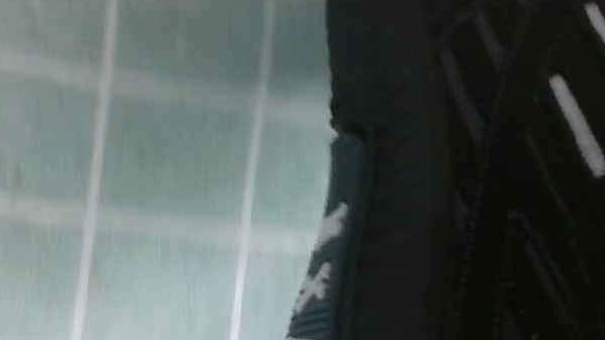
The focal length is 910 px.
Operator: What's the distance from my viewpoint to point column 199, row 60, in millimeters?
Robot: 301
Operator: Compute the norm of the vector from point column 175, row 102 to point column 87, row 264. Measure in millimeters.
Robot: 59
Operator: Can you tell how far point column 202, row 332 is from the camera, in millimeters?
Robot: 292
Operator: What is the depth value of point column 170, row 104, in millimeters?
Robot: 296
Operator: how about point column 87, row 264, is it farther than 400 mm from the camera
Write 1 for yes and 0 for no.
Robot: 0
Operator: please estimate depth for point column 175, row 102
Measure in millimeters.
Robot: 296
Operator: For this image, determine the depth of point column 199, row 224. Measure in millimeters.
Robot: 295
